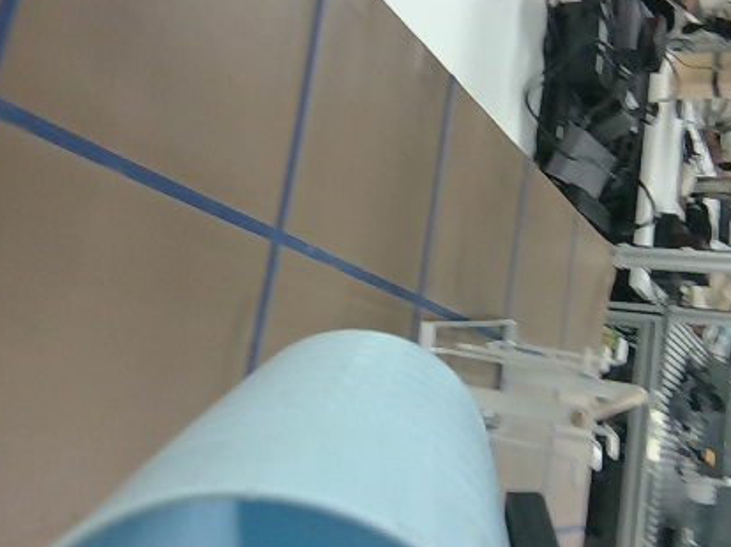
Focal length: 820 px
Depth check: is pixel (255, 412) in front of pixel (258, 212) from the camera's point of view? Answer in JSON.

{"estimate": true}

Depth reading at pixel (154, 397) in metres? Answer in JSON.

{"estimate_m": 0.44}

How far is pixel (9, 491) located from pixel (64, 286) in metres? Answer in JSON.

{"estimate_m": 0.10}

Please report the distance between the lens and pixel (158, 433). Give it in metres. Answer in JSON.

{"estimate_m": 0.45}

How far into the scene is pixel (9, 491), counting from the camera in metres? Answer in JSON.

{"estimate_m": 0.39}

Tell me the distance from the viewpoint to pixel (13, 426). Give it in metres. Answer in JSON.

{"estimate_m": 0.39}

